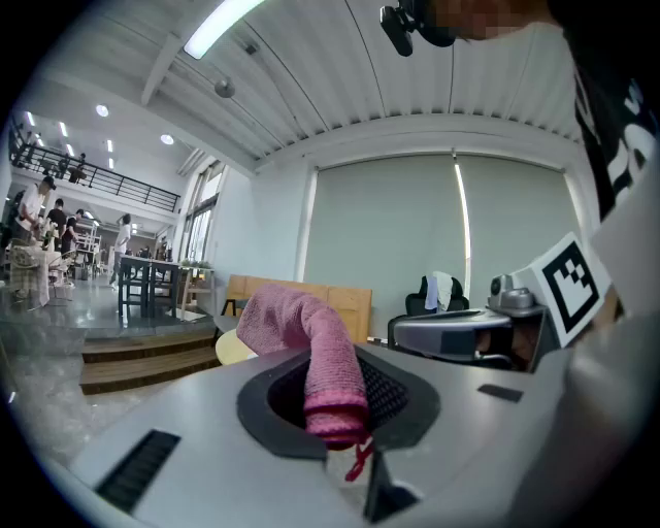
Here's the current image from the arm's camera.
the depth at point (292, 157), in cm? Tell me briefly. Answer: 191 cm.
What's the additional depth of point (462, 243) compared with point (450, 341), in cm? Tell me briefly. Answer: By about 111 cm.
Point (256, 234): less than 140 cm from camera? True or false? Answer: false
From the viewpoint of this shot, is point (425, 249) under 200 cm away? True or false? Answer: true
What is the depth value of point (383, 169), in cm? Tell me briefly. Answer: Looks like 158 cm.
what is distance of point (225, 188) to the camera
(Unit: cm) Tell me briefly. Answer: It's about 274 cm away.
